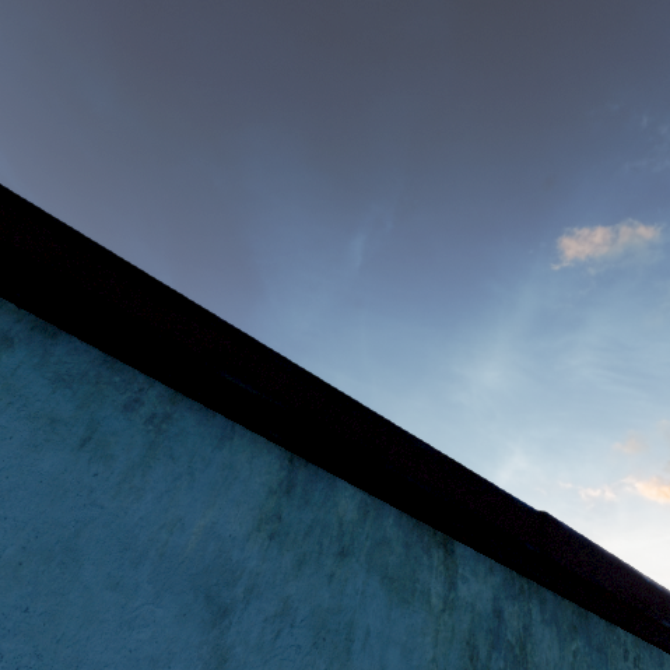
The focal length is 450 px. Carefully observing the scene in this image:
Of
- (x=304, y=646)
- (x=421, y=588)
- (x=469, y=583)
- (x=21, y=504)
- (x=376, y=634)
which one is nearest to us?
(x=21, y=504)

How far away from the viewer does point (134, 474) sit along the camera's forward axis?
133 cm

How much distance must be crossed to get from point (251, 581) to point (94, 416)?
2.23 ft

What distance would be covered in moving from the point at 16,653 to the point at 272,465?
0.76 metres

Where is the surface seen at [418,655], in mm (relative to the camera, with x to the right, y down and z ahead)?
(291, 1102, 1639)

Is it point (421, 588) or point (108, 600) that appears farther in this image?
point (421, 588)

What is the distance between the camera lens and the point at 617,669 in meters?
2.15

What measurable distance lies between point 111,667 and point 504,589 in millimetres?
1488

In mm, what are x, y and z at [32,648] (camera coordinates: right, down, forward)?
(-705, 726, 1108)

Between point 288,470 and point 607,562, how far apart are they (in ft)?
5.62

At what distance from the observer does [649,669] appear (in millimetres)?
2275

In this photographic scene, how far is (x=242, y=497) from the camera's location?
4.84 feet

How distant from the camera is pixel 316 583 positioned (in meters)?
1.52

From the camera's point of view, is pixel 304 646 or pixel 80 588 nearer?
pixel 80 588

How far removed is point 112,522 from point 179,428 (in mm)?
298

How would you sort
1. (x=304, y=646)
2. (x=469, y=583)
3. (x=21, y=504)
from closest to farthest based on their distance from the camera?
(x=21, y=504) < (x=304, y=646) < (x=469, y=583)

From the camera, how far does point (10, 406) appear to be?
1.21 meters

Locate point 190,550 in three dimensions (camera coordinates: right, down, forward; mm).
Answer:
(-416, 618, 1348)

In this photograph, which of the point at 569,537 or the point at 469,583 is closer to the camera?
the point at 469,583

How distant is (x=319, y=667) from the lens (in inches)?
56.9

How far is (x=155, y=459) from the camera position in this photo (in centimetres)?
137

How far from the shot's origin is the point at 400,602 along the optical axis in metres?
1.66

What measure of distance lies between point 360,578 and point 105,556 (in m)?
0.83
